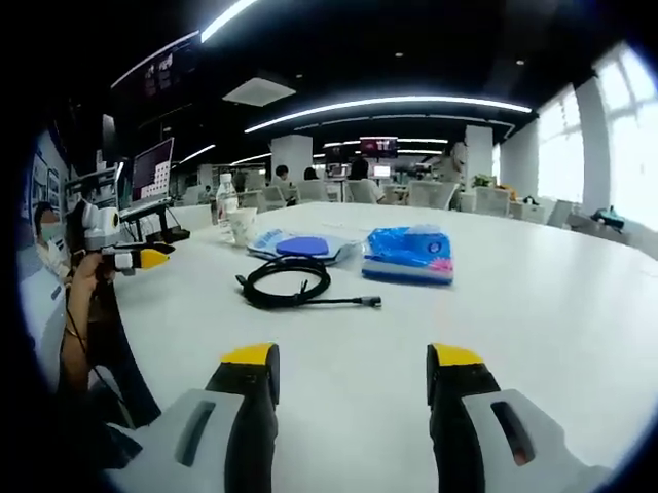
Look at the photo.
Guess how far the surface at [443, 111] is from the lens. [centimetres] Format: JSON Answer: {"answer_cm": 420.8}
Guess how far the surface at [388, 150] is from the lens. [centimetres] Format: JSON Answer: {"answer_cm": 334.6}
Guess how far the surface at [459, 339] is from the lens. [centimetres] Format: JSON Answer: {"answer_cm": 18.0}
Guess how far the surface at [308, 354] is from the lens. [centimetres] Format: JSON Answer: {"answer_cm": 17.3}
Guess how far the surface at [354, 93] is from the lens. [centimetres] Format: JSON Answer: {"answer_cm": 366.2}
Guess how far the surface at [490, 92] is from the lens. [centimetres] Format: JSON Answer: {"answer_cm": 264.0}
